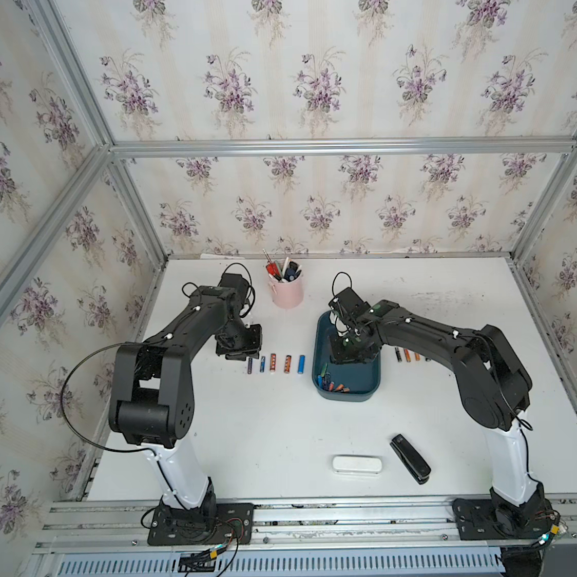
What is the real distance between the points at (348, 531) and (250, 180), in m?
0.89
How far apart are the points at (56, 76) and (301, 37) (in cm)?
52.7
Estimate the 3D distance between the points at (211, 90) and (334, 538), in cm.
101.1
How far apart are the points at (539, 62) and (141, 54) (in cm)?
88.5
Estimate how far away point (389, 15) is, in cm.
78.4
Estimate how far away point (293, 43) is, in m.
0.81
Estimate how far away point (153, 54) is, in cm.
81.5
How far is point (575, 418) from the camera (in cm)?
90.1
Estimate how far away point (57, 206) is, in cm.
77.4
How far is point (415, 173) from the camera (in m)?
1.07
